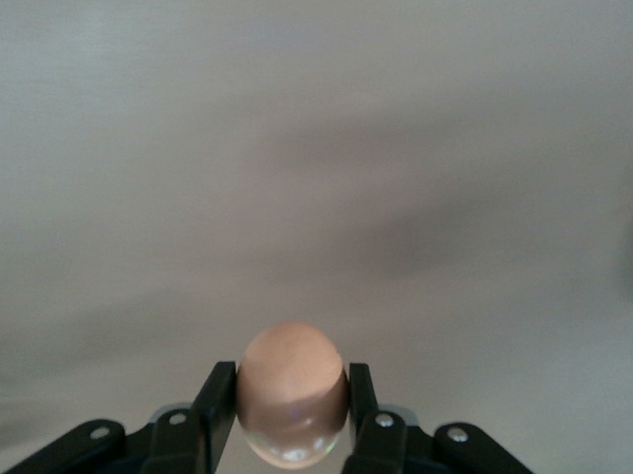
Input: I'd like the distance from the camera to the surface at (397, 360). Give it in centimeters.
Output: The camera is 38 centimeters from the surface at (397, 360).
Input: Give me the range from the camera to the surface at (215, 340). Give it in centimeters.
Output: The depth is 35 centimeters.
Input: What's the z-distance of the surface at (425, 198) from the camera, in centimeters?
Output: 33 centimeters.
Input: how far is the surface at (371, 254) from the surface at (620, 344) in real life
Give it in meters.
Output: approx 0.29 meters
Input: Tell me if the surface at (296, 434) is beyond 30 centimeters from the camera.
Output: no
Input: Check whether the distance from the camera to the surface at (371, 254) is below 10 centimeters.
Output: no
